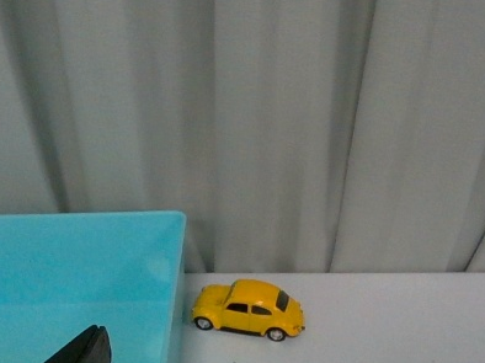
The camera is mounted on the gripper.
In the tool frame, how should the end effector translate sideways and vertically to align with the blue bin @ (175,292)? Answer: Shift 2.7 in left and 6.0 in down.
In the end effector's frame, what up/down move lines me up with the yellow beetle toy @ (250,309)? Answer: Go 8.5 in down.
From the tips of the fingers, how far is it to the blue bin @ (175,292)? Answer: I estimate 10.6 in.
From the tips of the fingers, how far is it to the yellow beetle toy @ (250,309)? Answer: I estimate 13.6 in.
